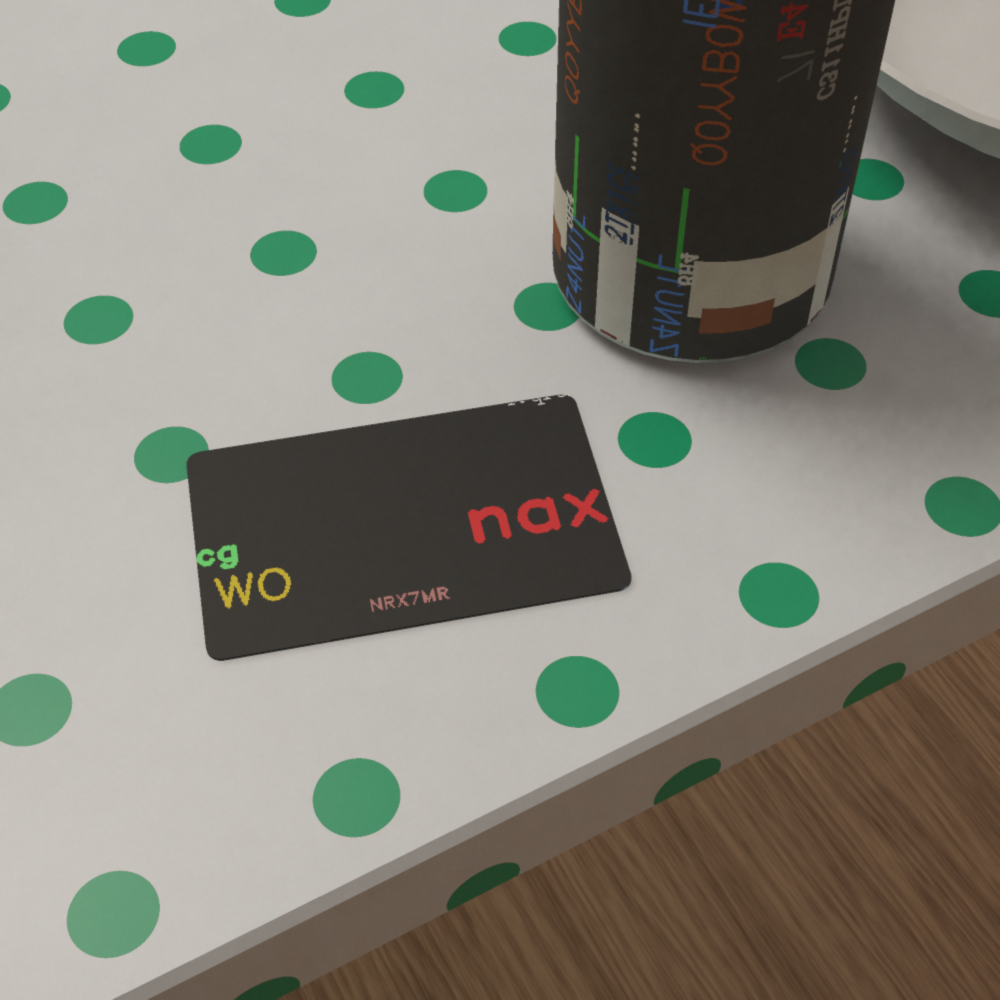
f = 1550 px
Along the camera's viewing axis, the card @ 399,526 is 322mm out.
Along the camera's viewing axis, the point at 353,45 is 427mm out.
Along the camera's viewing axis, the point at 551,634 is 307mm out.
Along the camera's viewing axis, the point at 870,160 is 396mm out.
Along the camera's viewing axis, the point at 550,87 is 415mm out.
Along the camera's viewing axis, the point at 670,720 is 294mm out.
The 3D distance between the point at 353,45 and the card @ 399,526 comes to 168mm.
The camera sees the point at 686,181 at a depth of 307mm.
